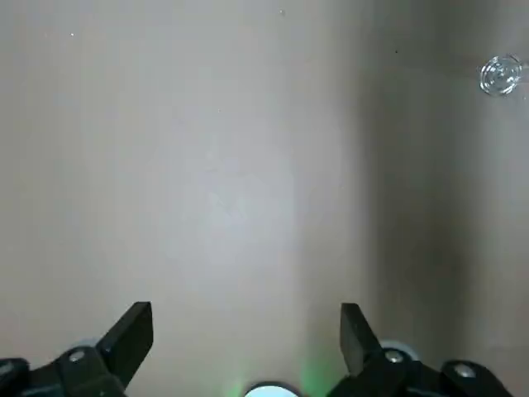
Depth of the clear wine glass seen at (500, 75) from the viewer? I'd estimate 504 millimeters.
